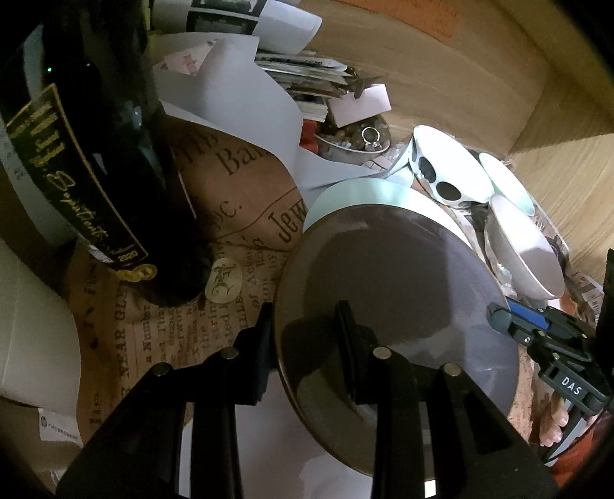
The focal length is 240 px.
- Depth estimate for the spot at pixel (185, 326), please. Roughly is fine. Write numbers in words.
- fifteen centimetres
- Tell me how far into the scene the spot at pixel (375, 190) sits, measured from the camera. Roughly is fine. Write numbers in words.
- twenty-three centimetres
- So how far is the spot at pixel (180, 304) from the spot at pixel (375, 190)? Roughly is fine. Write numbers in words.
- twenty-one centimetres
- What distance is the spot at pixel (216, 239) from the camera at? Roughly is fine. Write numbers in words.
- seventeen centimetres
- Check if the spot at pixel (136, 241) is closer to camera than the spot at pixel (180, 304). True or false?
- true
